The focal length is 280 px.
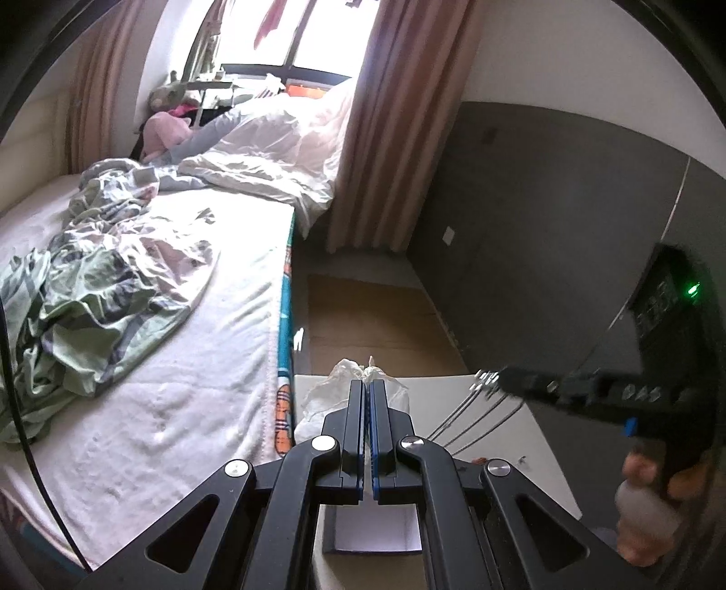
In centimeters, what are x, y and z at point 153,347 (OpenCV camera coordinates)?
(-33.2, 5.0, 34.5)

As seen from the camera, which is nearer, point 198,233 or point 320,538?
point 320,538

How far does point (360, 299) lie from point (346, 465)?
1.343 meters

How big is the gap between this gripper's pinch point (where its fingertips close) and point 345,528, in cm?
22.9

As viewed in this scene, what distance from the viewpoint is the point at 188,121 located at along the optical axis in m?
1.125

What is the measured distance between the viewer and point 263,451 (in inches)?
11.73

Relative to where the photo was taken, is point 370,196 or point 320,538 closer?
point 320,538

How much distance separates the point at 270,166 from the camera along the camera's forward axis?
1103 millimetres

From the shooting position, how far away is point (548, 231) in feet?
2.686

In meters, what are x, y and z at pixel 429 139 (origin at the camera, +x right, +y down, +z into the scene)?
(0.381, -1.030, 1.373)

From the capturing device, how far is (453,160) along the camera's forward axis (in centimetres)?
141.4

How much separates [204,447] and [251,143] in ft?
4.799

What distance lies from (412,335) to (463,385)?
2.680ft

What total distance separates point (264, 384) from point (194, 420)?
4.60 inches

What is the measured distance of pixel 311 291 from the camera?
134.7 centimetres

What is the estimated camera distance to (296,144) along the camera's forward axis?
1.283m

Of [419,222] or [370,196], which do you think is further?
[419,222]

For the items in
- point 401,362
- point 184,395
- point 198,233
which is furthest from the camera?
point 401,362

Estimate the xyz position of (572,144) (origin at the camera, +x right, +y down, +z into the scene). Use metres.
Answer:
(0.754, -0.620, 0.652)

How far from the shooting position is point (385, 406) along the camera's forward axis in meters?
0.099

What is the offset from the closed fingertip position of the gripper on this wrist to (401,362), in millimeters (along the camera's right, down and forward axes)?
(153, 160, 1009)

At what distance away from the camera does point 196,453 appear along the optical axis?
0.263 metres

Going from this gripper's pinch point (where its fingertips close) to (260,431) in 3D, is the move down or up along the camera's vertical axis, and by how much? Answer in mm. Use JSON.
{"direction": "down", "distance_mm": 113}

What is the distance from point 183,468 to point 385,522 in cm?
24.6

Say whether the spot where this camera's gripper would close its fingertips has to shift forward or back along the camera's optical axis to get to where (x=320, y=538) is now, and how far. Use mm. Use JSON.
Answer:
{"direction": "forward", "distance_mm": 101}

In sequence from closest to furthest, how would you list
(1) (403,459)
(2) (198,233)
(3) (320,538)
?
(1) (403,459), (3) (320,538), (2) (198,233)

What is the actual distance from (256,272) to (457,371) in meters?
0.948
